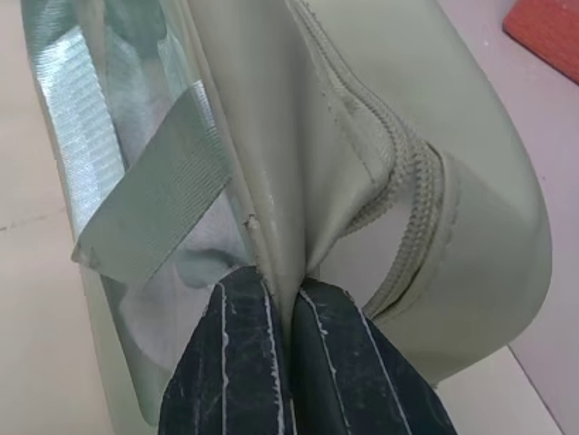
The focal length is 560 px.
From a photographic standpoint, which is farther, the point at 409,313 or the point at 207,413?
the point at 409,313

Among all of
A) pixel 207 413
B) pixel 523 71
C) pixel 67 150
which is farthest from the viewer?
pixel 523 71

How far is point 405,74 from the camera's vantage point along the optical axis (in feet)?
0.424

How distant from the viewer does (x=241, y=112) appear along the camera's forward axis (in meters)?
0.099

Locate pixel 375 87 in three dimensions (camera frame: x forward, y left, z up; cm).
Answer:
(12.0, -1.8, 2.7)

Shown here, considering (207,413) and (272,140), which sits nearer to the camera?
(207,413)

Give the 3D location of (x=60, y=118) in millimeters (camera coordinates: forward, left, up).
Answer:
(210, 88, 38)

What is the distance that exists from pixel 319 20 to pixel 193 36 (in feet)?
0.102

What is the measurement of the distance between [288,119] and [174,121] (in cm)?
2.3

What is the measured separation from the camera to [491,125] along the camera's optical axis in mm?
129

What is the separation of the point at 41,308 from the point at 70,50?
10.1 cm

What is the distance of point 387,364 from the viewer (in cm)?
7.1

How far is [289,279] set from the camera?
89mm

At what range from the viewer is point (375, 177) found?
0.096 m

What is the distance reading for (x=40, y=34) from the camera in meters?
0.202

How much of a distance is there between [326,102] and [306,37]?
1.8 cm

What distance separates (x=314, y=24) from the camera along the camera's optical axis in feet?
0.398

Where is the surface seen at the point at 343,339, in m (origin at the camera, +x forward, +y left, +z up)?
(0.074, -0.007, -0.016)

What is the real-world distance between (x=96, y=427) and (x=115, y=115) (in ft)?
0.375

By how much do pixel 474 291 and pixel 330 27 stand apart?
0.063m

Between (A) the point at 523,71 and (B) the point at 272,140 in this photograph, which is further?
(A) the point at 523,71

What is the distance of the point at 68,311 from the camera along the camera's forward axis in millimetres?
220

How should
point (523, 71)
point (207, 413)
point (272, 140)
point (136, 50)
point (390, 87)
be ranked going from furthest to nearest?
point (523, 71) > point (136, 50) > point (390, 87) > point (272, 140) > point (207, 413)
